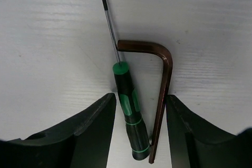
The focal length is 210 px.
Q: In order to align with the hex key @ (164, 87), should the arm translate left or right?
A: right
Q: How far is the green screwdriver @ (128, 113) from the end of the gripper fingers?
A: 14 mm
